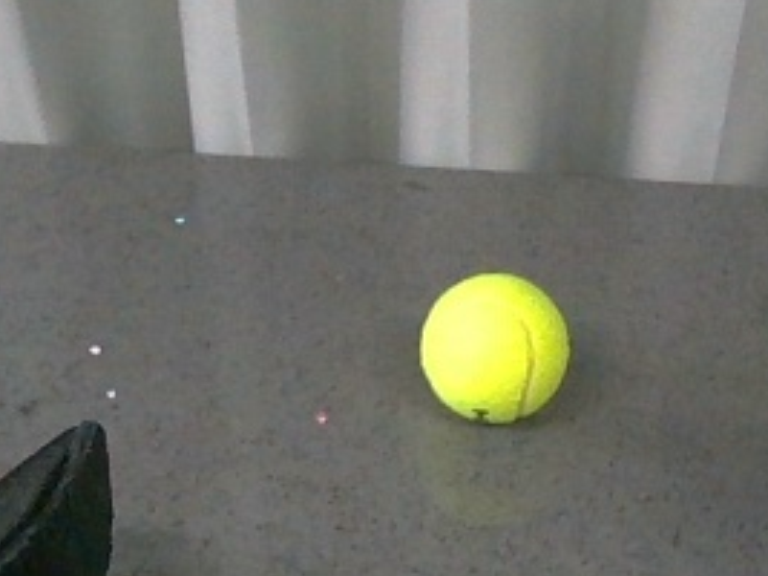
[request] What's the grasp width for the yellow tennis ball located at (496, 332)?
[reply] Probably around 6.7 centimetres.
